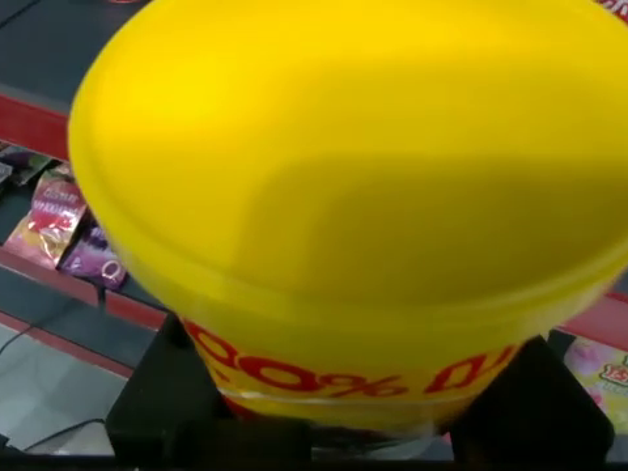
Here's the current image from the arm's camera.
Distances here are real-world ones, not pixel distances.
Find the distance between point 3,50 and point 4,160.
Roughly 56.0 cm.
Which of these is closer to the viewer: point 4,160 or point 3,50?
Point 3,50.
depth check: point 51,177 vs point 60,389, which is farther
Point 60,389.
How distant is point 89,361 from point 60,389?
Roughly 9.8 cm.
